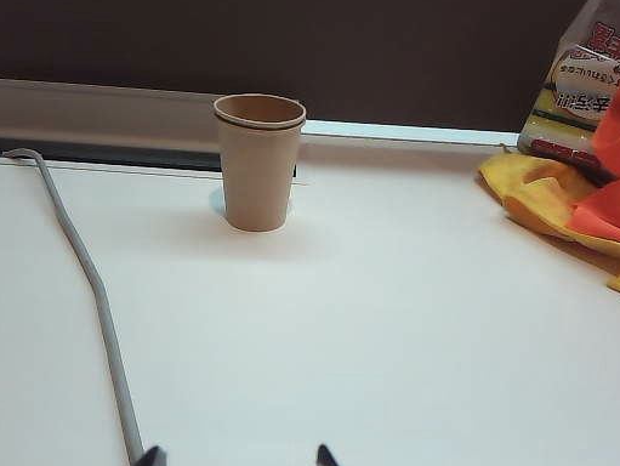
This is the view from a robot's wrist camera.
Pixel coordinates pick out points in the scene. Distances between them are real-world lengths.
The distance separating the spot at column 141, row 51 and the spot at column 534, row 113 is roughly 0.435 m.
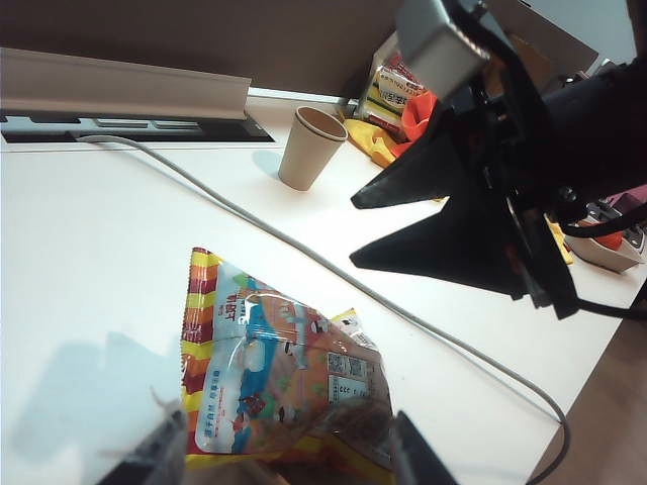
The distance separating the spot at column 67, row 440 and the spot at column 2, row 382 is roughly 0.059 m.
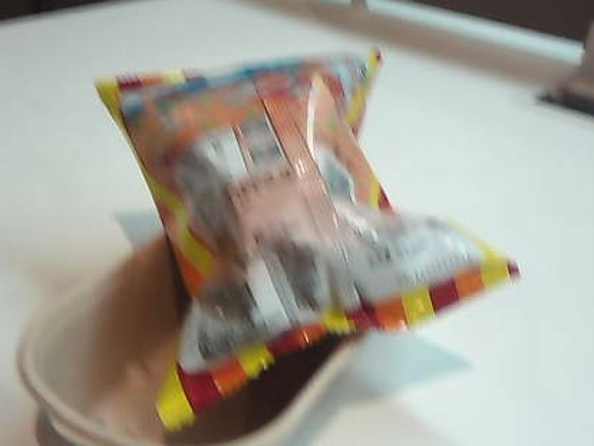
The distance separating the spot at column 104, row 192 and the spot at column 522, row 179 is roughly 0.291 m.
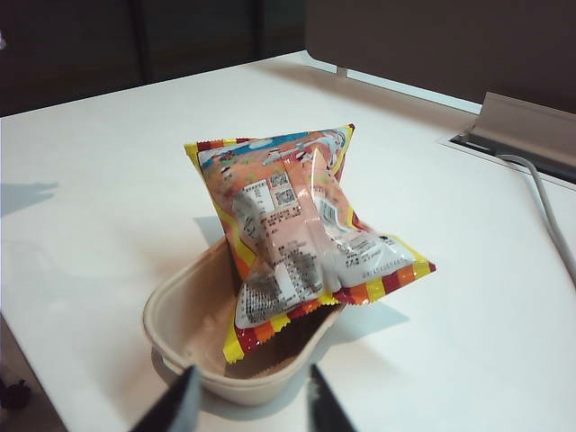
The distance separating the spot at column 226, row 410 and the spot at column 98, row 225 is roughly 0.245 m.
